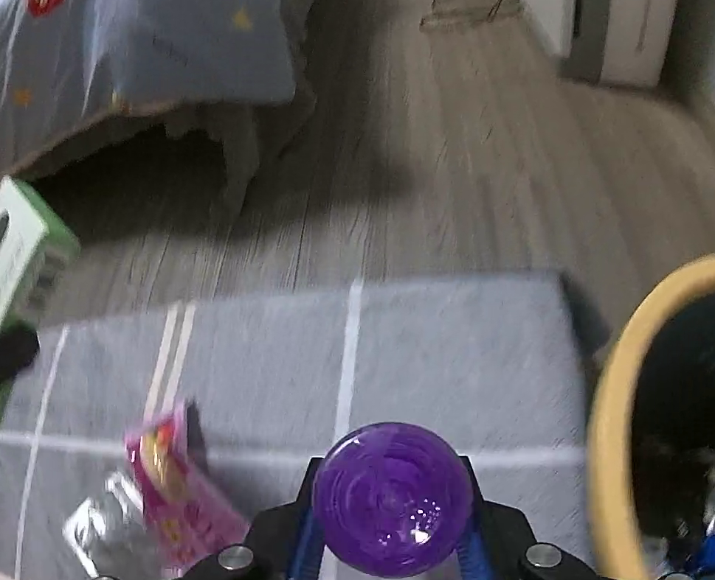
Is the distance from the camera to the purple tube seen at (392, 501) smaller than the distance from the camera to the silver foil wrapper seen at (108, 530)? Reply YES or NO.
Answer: YES
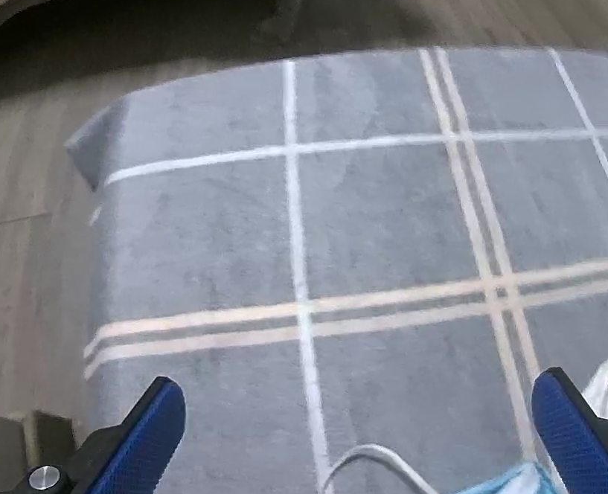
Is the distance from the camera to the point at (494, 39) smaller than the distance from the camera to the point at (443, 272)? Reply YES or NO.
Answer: NO
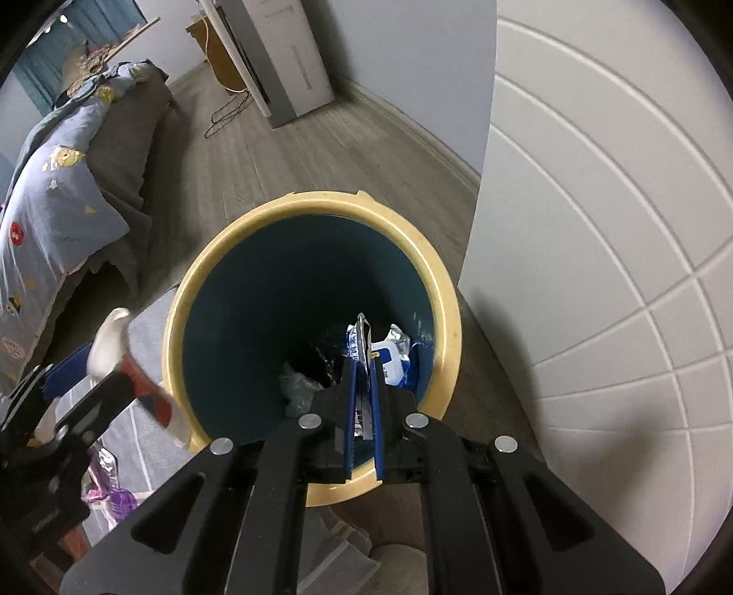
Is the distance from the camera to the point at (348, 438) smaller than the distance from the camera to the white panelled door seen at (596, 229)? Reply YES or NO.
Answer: YES
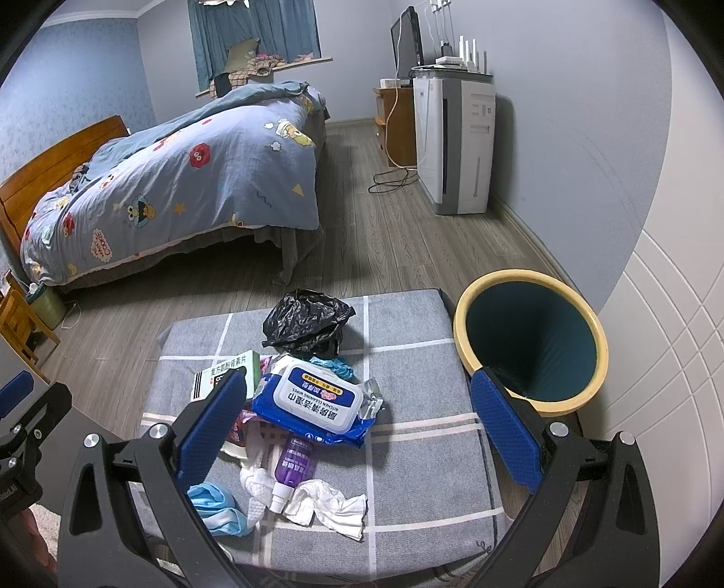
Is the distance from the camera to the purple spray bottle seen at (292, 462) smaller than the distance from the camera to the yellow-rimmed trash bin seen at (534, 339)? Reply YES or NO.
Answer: YES
